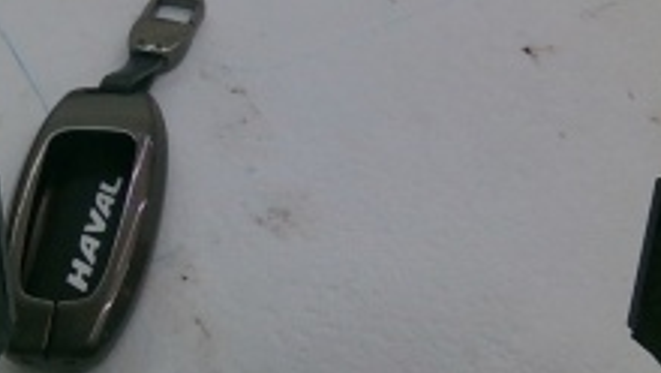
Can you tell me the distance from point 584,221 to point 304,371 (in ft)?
0.323

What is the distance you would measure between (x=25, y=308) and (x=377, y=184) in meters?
0.106

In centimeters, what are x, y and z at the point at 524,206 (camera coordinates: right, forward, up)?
(5.7, 20.4, -0.6)

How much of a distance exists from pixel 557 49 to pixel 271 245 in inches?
5.76

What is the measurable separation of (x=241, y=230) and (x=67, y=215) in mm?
48

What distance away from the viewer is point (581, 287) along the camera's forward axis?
0.187m

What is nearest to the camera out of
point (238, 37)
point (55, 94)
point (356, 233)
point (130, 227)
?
point (130, 227)

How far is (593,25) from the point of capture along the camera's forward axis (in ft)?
0.900

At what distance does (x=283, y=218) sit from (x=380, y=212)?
0.029m

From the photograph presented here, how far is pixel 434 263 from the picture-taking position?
0.186 m

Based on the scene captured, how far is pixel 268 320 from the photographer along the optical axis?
16.7 centimetres

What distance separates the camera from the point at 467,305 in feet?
0.586

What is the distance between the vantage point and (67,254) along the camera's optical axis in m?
0.162

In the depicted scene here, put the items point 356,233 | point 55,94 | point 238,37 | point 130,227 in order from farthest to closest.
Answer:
1. point 238,37
2. point 55,94
3. point 356,233
4. point 130,227

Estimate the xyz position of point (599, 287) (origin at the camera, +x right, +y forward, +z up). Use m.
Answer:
(0.073, 0.188, -0.027)

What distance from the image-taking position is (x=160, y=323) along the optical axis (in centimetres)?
16.2

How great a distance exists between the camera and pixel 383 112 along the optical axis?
22.4 centimetres

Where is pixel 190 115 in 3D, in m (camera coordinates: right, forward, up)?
(-0.046, 0.211, 0.023)

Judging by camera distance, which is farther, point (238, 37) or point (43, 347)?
point (238, 37)

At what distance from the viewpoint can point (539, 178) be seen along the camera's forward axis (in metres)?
0.213

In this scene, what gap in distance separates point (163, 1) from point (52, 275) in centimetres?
13.0

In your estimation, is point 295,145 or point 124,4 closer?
point 295,145

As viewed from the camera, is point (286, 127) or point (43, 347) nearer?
point (43, 347)
